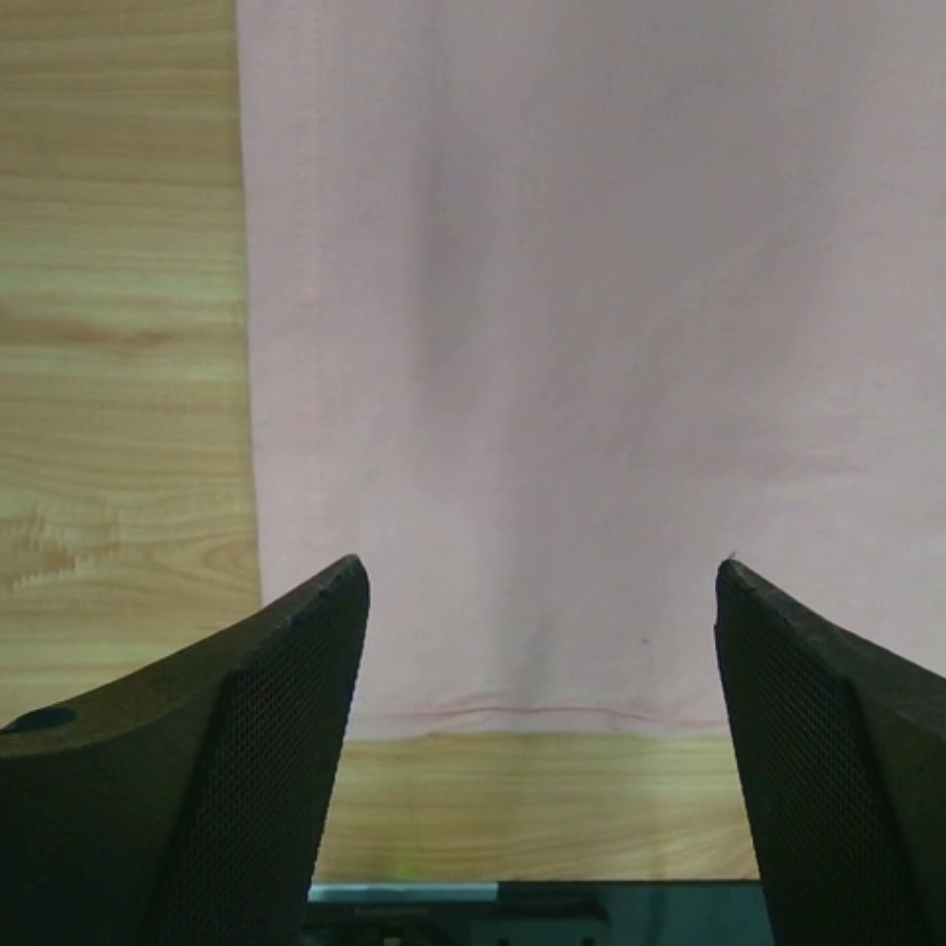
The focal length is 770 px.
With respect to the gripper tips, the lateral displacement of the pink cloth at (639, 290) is 32 mm right.
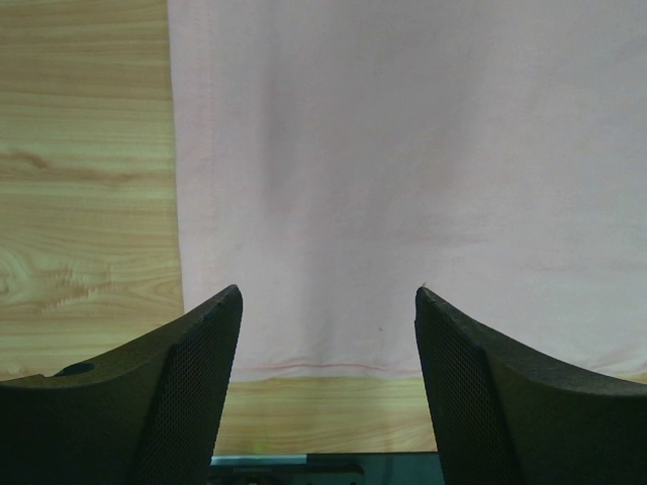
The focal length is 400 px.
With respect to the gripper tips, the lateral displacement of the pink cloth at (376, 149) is 31 mm right.
